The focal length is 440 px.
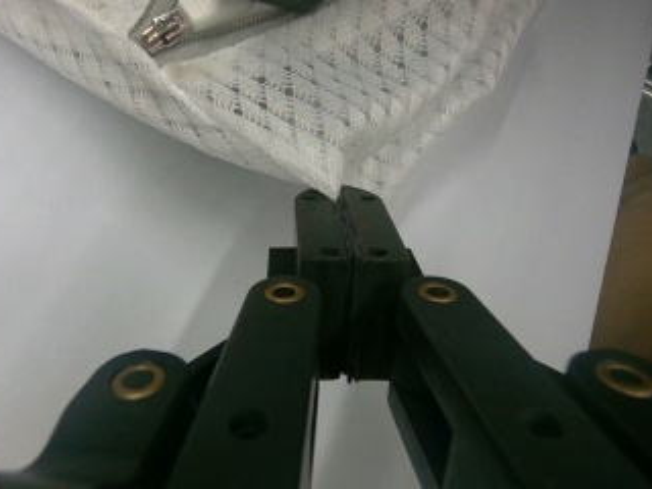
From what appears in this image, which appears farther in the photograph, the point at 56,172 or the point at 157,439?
the point at 56,172

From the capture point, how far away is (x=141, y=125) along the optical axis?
14.0 centimetres

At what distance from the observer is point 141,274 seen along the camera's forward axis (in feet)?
0.414

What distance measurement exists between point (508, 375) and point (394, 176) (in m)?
0.089

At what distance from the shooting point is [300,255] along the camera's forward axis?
0.282 ft

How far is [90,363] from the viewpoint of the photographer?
11.6 centimetres

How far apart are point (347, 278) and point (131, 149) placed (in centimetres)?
9.1

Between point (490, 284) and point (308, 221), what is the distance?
76mm

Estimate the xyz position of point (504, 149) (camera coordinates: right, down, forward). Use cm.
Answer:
(6.4, -3.4, 16.3)

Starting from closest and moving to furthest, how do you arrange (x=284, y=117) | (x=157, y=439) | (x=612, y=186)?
1. (x=157, y=439)
2. (x=284, y=117)
3. (x=612, y=186)

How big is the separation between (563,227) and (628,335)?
0.049 meters

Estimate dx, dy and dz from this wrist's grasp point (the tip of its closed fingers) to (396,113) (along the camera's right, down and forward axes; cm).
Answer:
(2.1, -3.5, 2.5)

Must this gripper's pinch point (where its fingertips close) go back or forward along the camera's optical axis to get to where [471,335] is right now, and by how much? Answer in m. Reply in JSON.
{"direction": "back", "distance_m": 0.039}

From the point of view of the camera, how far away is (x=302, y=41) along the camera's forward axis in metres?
0.133

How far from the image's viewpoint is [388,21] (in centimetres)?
13.8

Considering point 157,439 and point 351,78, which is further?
point 351,78

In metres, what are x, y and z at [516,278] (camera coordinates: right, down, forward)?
(0.062, 0.011, 0.148)

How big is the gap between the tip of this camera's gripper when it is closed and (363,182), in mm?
33

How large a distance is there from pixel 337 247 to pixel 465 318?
0.028 m

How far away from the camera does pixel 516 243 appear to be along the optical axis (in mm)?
152

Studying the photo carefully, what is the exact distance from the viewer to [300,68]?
12.8 centimetres

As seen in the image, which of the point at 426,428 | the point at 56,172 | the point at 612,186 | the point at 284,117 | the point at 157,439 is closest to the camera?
the point at 157,439

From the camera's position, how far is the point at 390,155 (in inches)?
5.44

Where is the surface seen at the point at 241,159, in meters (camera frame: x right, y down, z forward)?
(-0.022, -0.022, 0.115)

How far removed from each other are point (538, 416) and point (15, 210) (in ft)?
0.459

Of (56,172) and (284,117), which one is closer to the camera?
(284,117)

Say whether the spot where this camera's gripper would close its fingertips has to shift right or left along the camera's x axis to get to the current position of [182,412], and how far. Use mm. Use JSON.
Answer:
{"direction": "left", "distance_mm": 19}
